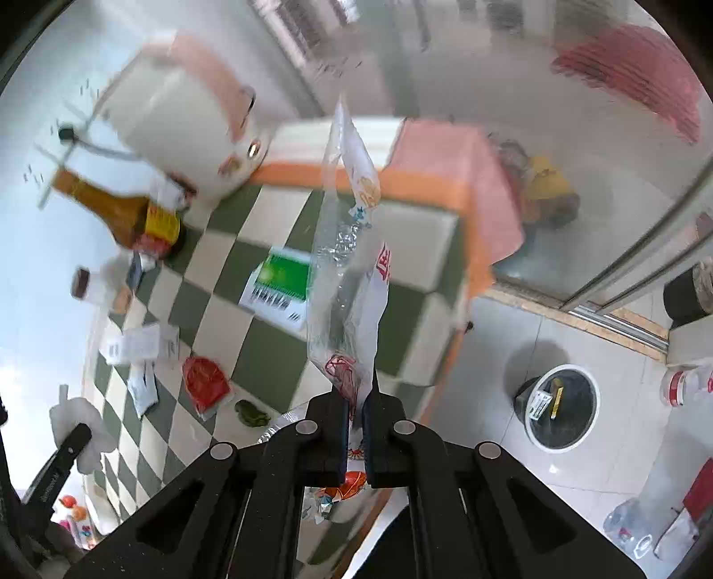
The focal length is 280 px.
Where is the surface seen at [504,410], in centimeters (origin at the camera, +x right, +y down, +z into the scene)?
(52.2, 37.5, 80.7)

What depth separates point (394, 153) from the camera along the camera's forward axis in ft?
0.864

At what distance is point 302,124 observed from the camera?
0.327 metres

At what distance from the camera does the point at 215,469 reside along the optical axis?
0.058 meters

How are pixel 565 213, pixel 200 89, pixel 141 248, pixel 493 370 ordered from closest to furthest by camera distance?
pixel 200 89 < pixel 141 248 < pixel 565 213 < pixel 493 370

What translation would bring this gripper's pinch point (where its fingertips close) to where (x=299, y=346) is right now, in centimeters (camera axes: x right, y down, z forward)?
(-5.0, 0.3, 11.3)

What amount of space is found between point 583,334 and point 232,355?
1.113 meters

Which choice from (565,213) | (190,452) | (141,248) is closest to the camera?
(190,452)

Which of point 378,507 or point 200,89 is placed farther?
point 378,507

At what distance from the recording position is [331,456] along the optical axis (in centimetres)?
7.3

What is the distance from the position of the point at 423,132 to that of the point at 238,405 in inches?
13.77

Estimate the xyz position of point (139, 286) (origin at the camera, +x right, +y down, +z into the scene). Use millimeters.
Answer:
(-378, -29, 376)

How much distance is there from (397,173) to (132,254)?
1.698ft

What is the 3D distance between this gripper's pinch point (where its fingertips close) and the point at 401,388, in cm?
9.3

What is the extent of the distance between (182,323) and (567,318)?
113.6cm

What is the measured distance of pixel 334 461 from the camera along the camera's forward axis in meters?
0.071

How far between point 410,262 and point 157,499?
8.92 inches

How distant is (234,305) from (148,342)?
0.149 meters

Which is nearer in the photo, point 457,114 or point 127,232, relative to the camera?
point 127,232

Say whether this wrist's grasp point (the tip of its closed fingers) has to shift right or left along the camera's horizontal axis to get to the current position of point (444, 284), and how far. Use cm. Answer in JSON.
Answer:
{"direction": "right", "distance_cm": 7.3}

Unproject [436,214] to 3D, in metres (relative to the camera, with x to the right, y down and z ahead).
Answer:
(0.074, -0.079, 0.232)

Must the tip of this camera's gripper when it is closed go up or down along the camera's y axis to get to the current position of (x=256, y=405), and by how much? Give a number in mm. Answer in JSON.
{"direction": "down", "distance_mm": 63}

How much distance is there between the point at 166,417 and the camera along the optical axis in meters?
0.283

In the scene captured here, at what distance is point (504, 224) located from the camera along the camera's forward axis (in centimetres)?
34.3

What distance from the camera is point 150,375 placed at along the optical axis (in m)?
0.311

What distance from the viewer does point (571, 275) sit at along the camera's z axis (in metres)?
0.619

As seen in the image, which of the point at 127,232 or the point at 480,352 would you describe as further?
the point at 480,352
